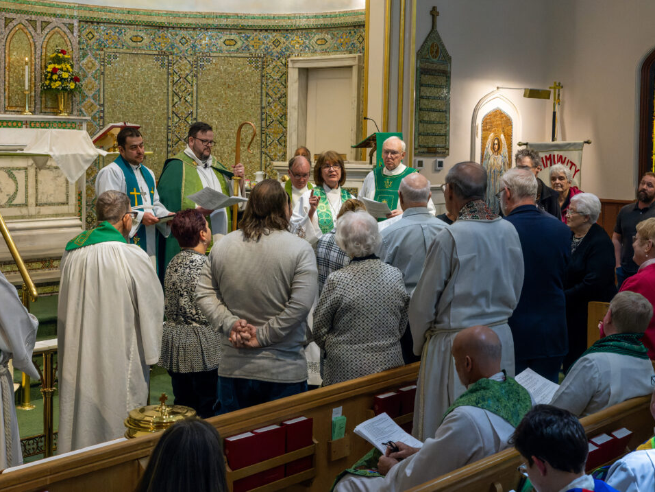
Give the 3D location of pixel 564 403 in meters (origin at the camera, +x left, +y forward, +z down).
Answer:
(-0.97, 3.25, 0.65)

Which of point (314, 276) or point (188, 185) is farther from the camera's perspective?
point (188, 185)

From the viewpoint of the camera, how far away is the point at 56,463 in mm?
2471

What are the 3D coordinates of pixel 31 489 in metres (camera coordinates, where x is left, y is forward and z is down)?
(0.90, 2.42, 0.74)

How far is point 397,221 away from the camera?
169 inches

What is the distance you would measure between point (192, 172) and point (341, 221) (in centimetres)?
345

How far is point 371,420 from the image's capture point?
3.01 m

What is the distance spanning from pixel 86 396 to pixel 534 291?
7.91ft

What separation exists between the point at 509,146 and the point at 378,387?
28.9 ft

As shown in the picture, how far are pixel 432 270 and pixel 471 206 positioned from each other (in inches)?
13.5

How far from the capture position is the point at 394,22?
9828mm

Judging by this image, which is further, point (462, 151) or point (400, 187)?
point (462, 151)

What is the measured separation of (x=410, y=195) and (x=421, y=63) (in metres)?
6.27

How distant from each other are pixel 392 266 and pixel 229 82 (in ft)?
28.3

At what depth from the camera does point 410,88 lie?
9914mm

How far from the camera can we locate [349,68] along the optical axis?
1160 centimetres

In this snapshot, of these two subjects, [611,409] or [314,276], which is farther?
[314,276]

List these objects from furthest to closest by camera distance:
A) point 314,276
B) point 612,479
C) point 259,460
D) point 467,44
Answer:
point 467,44, point 314,276, point 259,460, point 612,479

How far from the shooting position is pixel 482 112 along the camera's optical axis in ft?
36.7

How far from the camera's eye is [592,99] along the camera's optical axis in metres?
11.6

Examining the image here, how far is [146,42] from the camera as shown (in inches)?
454

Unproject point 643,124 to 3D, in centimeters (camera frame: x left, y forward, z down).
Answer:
(-446, 1118, -171)

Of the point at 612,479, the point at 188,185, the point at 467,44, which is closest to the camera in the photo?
the point at 612,479
